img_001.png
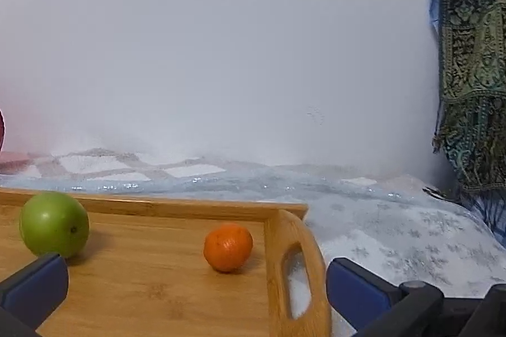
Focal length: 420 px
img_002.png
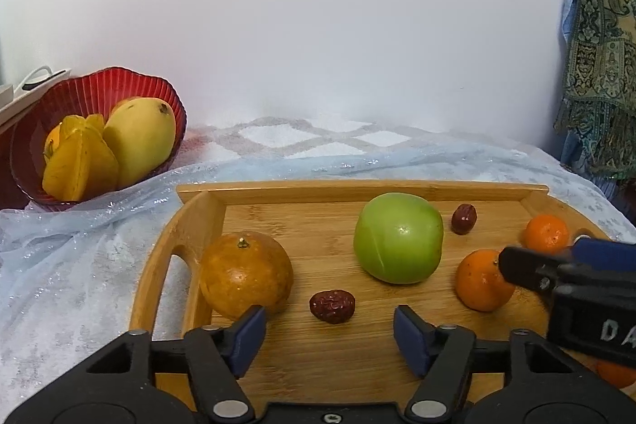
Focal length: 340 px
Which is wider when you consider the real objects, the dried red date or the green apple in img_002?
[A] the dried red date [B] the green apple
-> B
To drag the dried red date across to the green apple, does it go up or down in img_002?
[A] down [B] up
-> B
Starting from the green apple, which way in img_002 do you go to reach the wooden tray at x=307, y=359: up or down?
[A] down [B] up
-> A
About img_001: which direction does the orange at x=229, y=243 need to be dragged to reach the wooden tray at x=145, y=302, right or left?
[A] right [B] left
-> B
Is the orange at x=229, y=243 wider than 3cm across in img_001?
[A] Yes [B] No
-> A
